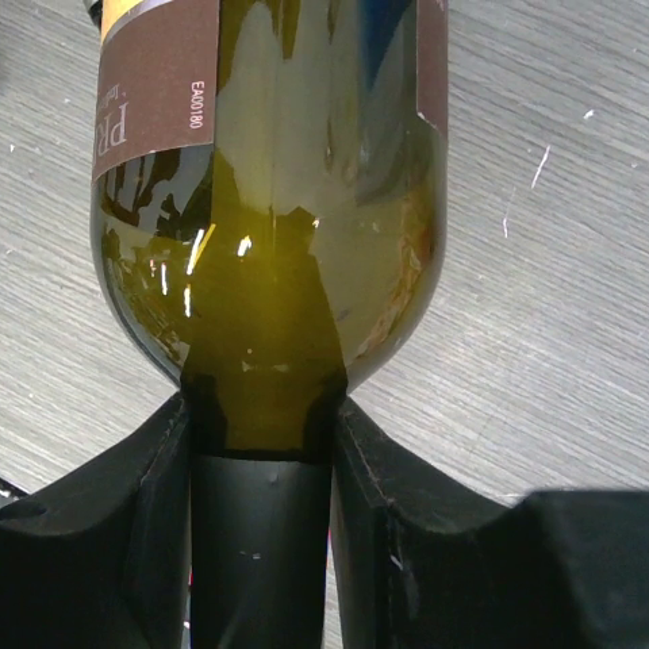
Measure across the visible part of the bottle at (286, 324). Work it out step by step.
Actual size ≈ 5.7 cm
Edges: (123, 324), (415, 324)
Apparent size = 415 - 123 = 292 px
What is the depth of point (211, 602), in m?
0.106
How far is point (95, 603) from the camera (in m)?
0.061
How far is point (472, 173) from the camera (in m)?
0.236
